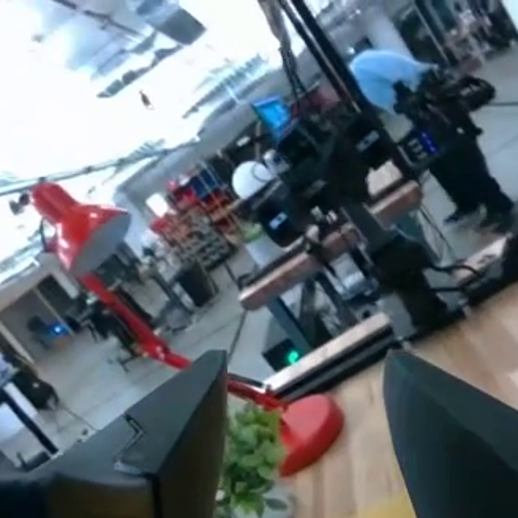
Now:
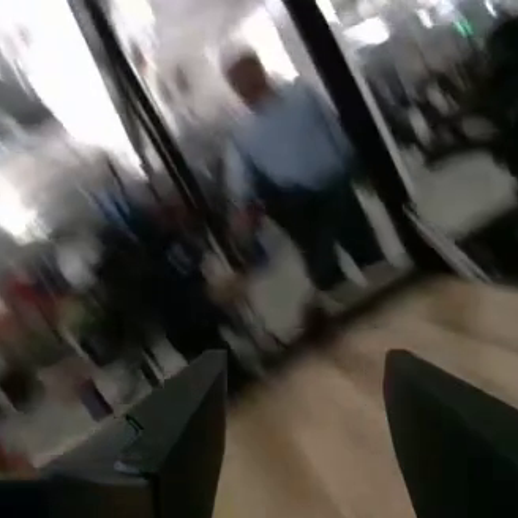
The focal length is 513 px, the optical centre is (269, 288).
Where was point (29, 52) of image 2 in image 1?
out of view
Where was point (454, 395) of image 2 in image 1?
on the gripper
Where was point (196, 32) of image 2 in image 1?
out of view
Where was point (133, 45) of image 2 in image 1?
out of view
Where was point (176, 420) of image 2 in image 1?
on the gripper
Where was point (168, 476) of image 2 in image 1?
on the gripper
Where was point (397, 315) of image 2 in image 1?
out of view
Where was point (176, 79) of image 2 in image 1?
out of view
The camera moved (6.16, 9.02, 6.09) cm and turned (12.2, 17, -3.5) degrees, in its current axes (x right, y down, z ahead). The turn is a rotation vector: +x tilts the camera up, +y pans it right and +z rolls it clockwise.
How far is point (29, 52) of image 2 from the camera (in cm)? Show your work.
Same point in image 1: out of view, so can't triangulate
Depth by eye ~ 316.3 cm
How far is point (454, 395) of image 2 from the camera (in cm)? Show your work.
Same point in image 1: it moves with the camera, so can't triangulate
Depth by eye ~ 8.2 cm
